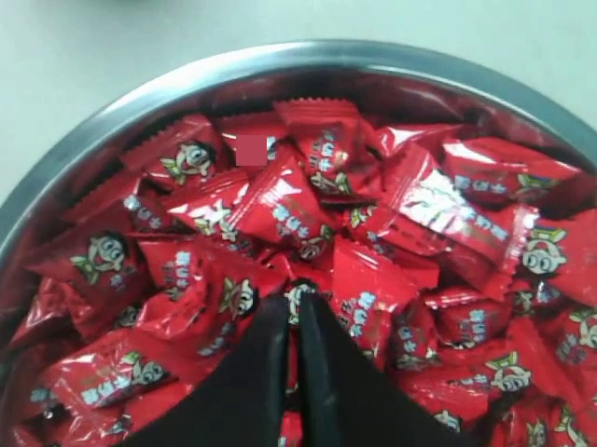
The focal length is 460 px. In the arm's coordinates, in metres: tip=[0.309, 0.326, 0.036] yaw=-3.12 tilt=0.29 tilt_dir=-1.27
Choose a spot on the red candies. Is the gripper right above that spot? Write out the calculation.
Red candies: pixel (280, 209)
Spot straight below the gripper: (299, 300)
Offset right in the picture ~ -0.007 m
Offset up in the picture ~ 0.028 m
Picture right, in the arm's axes = (cos(yaw), sin(yaw)) = (cos(-3.12), sin(-3.12)) = (-1.000, -0.022)
Picture up, in the arm's axes = (-sin(yaw), cos(yaw)) = (0.022, -1.000)
Move = offset right * picture right + offset up * picture up = -0.007 * (-1.000, -0.022) + 0.028 * (0.022, -1.000) = (0.008, -0.028) m
New position = tip + move = (0.309, 0.326) + (0.008, -0.028) = (0.317, 0.298) m
Distance to move = sqrt(0.008**2 + (-0.028)**2) = 0.029 m
Lined up (within 0.02 m)? 0.029 >= 0.02, so no
